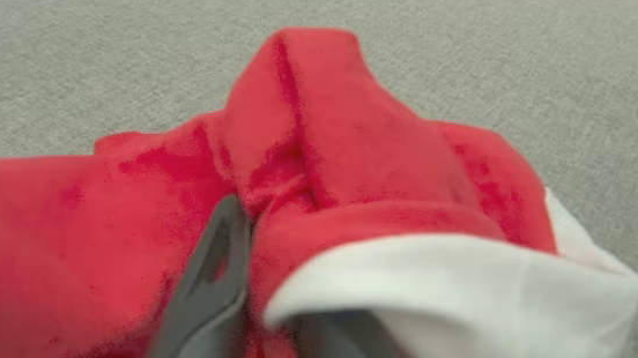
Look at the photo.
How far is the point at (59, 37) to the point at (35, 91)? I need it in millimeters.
45
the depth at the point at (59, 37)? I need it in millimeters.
239
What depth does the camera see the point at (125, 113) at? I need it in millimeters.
203
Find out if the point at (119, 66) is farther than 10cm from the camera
yes
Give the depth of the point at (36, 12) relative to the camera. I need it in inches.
10.2
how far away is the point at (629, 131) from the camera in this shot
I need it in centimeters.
26.4
